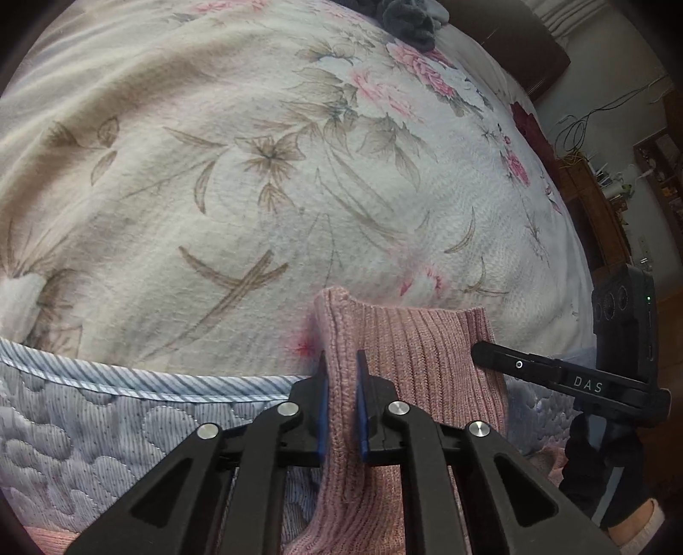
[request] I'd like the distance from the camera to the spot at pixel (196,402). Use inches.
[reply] roughly 3.3 in
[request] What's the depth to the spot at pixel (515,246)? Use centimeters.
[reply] roughly 25.8 cm
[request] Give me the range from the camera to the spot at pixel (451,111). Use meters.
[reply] roughly 0.285 m
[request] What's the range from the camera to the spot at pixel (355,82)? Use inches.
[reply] roughly 7.6 in
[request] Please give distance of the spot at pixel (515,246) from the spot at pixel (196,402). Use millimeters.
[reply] roughly 328 mm
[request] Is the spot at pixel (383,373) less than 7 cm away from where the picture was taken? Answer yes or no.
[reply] no
